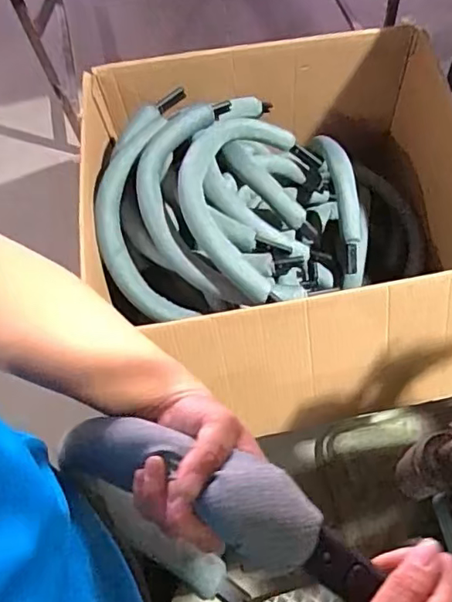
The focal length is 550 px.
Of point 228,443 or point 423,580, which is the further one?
point 228,443

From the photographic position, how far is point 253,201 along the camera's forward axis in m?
1.179

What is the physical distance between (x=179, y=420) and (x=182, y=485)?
0.224 ft

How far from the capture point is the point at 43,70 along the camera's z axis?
1.573 metres

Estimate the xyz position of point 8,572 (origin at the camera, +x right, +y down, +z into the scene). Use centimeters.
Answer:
(-9.3, 11.8, 25.6)

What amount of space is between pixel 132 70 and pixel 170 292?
1.630 feet

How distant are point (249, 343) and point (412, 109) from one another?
74.8cm

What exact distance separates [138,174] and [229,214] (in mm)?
182

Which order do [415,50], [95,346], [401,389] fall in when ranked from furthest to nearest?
[415,50]
[401,389]
[95,346]

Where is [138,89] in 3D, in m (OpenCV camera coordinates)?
(-0.181, -0.463, 1.195)

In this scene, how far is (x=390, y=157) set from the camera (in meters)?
1.345

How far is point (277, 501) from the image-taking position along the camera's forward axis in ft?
1.056

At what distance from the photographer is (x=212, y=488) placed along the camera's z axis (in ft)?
1.090

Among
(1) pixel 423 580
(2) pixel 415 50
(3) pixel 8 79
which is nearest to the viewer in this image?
(1) pixel 423 580

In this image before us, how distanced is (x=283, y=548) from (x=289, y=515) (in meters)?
0.018

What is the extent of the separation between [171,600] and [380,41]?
4.198ft

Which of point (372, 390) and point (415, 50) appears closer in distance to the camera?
point (372, 390)

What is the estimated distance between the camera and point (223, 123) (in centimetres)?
111.7

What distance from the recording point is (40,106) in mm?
1808

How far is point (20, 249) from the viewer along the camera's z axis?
0.460 metres

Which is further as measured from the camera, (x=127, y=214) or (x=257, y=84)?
(x=257, y=84)

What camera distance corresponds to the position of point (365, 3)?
75.42 inches

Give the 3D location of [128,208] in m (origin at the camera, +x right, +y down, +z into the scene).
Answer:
(-0.171, -0.174, 1.023)
